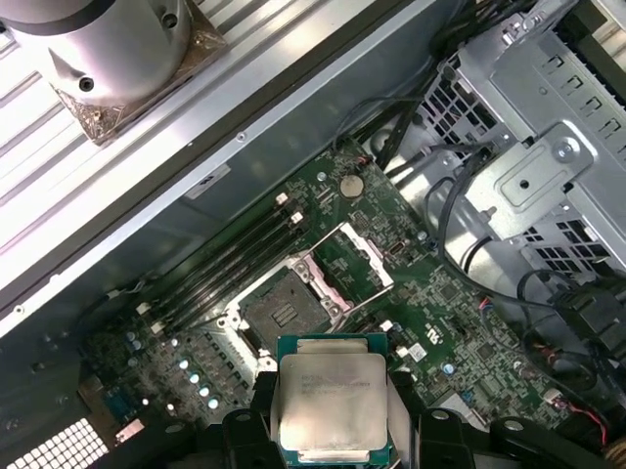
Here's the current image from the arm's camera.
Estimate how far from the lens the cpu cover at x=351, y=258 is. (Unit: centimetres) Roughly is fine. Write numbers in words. thirty-three centimetres
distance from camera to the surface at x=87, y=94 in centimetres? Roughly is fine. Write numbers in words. thirty-five centimetres
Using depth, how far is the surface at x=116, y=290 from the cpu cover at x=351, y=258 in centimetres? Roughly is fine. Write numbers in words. nineteen centimetres
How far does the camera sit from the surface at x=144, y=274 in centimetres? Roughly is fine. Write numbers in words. thirty-two centimetres
